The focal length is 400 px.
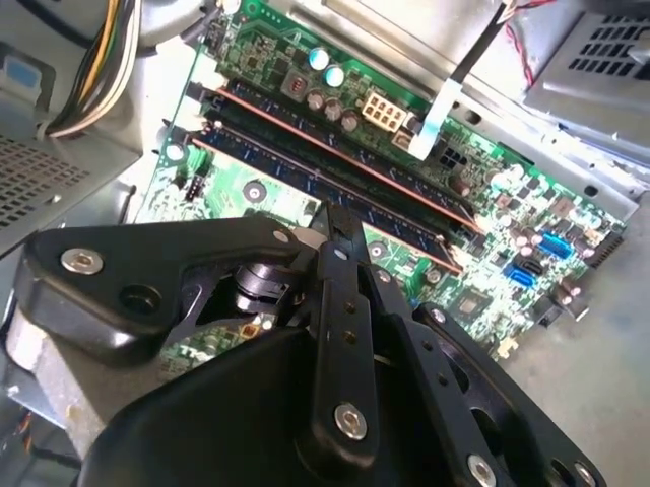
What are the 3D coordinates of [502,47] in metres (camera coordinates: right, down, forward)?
(0.087, -0.096, 0.194)

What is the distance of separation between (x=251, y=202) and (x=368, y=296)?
11.6 centimetres

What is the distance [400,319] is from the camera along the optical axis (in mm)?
98

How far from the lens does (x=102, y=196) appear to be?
174 millimetres

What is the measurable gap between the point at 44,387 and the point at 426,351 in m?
0.073

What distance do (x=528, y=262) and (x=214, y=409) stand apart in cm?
21.4

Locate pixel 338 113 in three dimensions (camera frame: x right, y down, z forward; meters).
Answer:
(0.007, -0.058, 0.180)

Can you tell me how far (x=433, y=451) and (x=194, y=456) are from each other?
39mm

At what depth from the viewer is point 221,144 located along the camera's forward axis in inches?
6.63

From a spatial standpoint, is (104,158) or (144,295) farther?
(104,158)

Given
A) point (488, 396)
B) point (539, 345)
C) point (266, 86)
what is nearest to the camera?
point (488, 396)

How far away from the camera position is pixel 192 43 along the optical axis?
0.176m

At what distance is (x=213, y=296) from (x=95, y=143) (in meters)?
0.139

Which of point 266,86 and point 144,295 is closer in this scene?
point 144,295

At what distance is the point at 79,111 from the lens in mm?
178

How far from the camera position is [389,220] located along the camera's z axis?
0.641 ft

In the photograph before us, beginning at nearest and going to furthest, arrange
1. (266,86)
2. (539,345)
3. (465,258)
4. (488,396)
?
1. (488,396)
2. (266,86)
3. (465,258)
4. (539,345)

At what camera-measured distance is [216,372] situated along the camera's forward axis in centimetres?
6.8

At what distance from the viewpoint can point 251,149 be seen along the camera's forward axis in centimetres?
18.0

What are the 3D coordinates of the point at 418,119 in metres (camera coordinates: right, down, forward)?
(0.043, -0.056, 0.182)

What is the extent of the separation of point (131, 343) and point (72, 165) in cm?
13.9

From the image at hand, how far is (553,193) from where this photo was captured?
0.214 meters

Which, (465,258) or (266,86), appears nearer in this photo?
(266,86)
